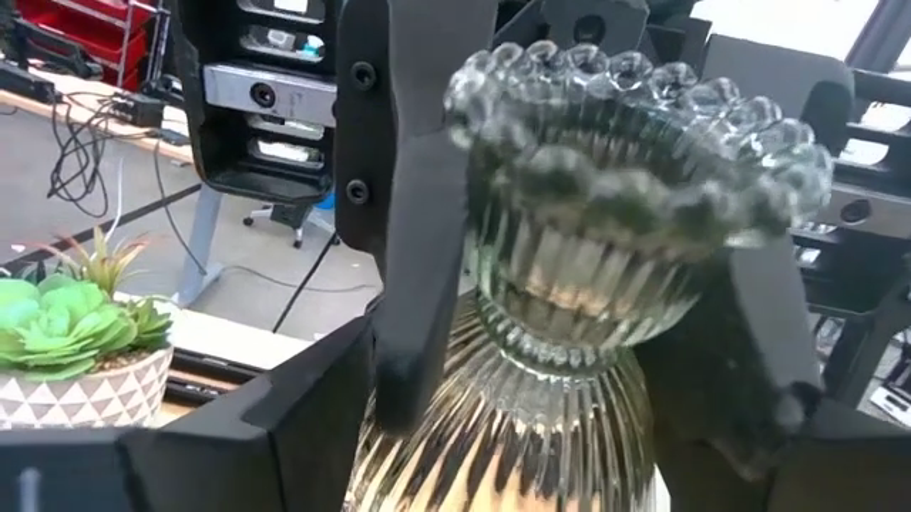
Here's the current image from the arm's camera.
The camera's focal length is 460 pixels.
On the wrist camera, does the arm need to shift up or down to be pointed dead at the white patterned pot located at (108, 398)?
down
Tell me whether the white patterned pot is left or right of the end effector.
left
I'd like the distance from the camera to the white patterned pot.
34.7cm
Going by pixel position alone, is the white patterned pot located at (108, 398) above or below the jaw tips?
below
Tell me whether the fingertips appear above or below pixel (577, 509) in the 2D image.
above
